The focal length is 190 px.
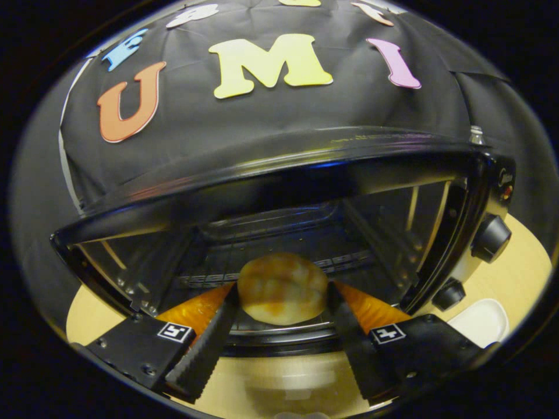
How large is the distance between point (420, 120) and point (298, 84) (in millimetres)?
466

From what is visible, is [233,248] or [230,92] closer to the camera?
[233,248]

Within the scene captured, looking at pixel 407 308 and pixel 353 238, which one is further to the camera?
pixel 353 238

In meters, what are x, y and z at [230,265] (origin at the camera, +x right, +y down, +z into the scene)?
(-0.065, 0.084, 0.231)

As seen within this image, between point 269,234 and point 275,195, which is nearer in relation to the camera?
point 275,195

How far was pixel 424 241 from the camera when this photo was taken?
0.344 feet

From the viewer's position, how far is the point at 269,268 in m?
0.134

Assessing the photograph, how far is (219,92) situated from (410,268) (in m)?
0.611

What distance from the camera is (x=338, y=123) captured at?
47.6cm

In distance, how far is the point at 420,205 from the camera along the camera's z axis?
0.104m

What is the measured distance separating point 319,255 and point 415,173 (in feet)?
0.605

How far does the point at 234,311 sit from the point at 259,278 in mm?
37

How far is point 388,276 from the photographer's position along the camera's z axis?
163 mm

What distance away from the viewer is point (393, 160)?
6.1 centimetres

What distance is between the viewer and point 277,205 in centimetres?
7.2

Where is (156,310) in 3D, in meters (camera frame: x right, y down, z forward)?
(-0.132, 0.121, 0.136)

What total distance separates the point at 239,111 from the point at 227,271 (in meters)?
0.468

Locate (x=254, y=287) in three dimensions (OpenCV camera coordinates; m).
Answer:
(-0.018, 0.065, 0.126)

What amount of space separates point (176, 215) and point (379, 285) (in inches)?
7.78

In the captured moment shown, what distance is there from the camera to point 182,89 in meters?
0.394

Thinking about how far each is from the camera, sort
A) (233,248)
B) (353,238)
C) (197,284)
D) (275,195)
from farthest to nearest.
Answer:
(233,248)
(353,238)
(197,284)
(275,195)

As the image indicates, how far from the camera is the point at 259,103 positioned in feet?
1.460

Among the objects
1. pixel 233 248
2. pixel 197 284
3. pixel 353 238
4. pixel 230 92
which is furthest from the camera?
pixel 230 92
